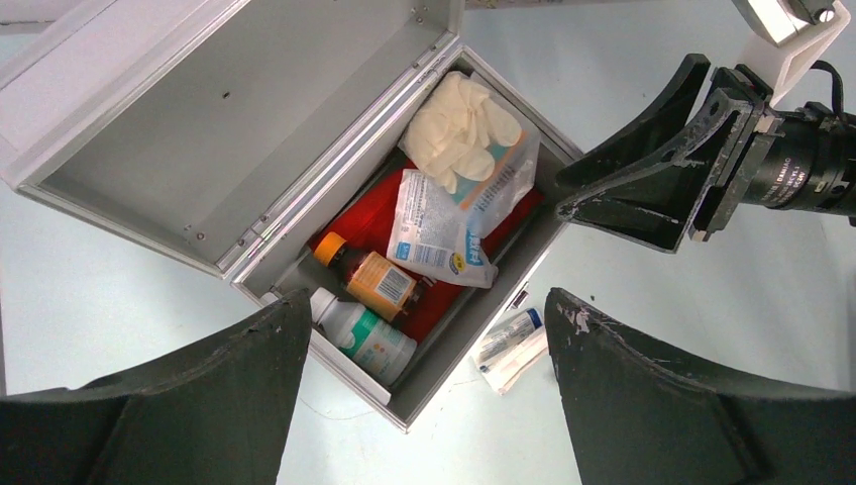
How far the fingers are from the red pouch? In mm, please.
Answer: Around 258mm
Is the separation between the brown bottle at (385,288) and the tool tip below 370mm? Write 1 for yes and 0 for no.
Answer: 1
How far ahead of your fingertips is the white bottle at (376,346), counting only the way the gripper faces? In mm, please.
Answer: Around 88mm
